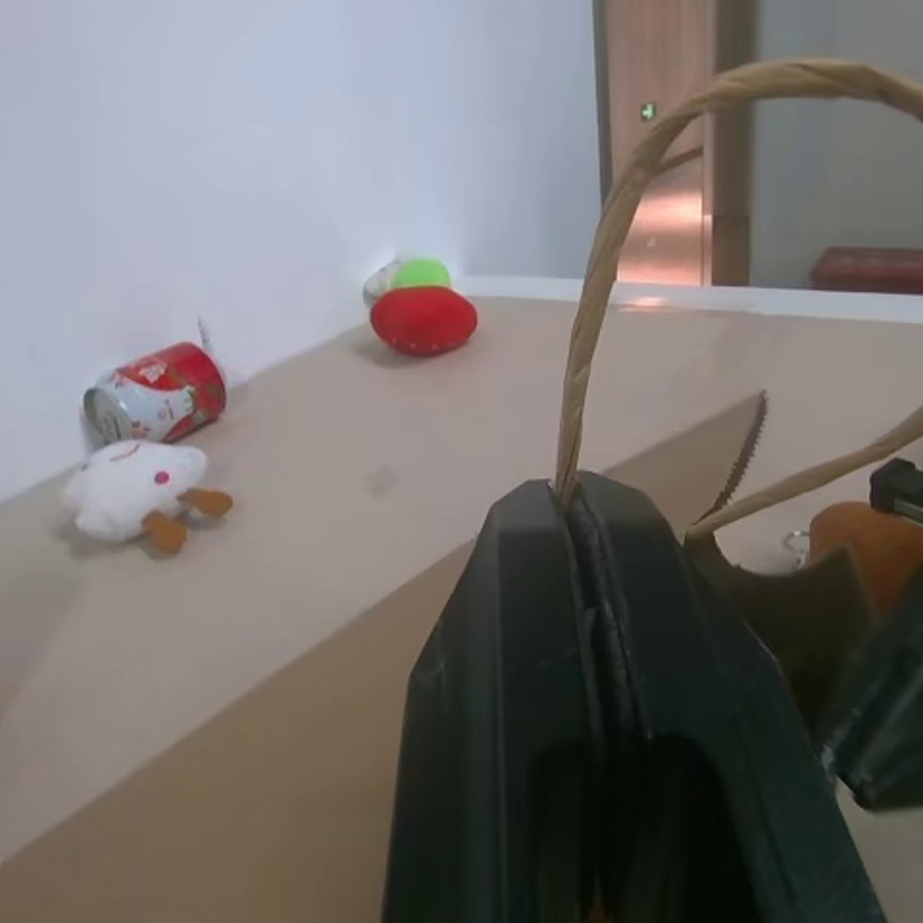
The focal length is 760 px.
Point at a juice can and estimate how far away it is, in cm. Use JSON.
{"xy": [162, 395], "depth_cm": 56.9}
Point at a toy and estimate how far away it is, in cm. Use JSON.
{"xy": [133, 489], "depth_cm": 43.7}
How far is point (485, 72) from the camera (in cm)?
89.7
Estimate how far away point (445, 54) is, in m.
0.84
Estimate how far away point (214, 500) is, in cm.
46.1
